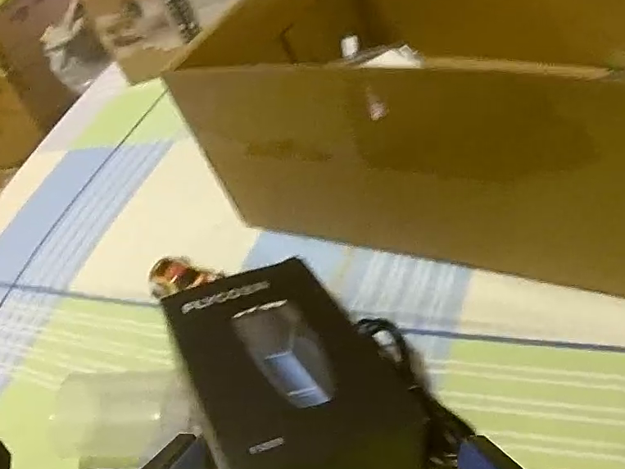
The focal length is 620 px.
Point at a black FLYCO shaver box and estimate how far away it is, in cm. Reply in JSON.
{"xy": [312, 423], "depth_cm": 23.0}
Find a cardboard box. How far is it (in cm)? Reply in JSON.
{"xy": [507, 157], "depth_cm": 24.8}
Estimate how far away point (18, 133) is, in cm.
115.0
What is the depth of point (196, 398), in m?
0.250
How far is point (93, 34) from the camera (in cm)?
111.4
